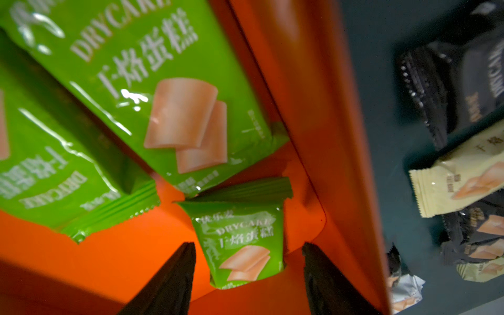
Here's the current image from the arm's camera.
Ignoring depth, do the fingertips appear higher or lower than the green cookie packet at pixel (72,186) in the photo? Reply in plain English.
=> In the photo, the fingertips appear lower than the green cookie packet at pixel (72,186).
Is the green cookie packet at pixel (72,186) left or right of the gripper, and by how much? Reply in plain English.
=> Looks like 2.4 inches left.
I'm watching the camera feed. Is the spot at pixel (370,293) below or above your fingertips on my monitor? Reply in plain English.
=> In the picture, the spot at pixel (370,293) is below the fingertips.
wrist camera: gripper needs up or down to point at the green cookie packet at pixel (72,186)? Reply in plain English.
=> Shift up, then it points at the green cookie packet at pixel (72,186).
